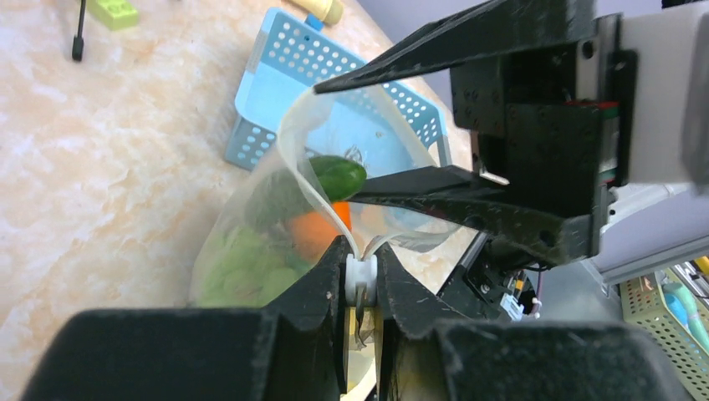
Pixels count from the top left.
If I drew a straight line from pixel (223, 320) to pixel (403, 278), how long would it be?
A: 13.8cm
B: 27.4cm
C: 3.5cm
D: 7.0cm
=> D: 7.0cm
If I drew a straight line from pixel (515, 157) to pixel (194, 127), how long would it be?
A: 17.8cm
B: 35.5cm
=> B: 35.5cm
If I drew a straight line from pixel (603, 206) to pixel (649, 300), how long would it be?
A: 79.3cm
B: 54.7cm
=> A: 79.3cm
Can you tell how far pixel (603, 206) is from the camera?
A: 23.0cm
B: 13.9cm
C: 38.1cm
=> B: 13.9cm
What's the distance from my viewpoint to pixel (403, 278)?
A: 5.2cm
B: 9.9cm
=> B: 9.9cm
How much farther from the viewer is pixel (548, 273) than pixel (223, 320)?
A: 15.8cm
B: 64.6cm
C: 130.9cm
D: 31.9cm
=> B: 64.6cm
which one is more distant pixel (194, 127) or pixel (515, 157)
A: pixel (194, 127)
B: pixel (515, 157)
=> A: pixel (194, 127)
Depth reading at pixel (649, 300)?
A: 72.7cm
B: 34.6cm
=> A: 72.7cm
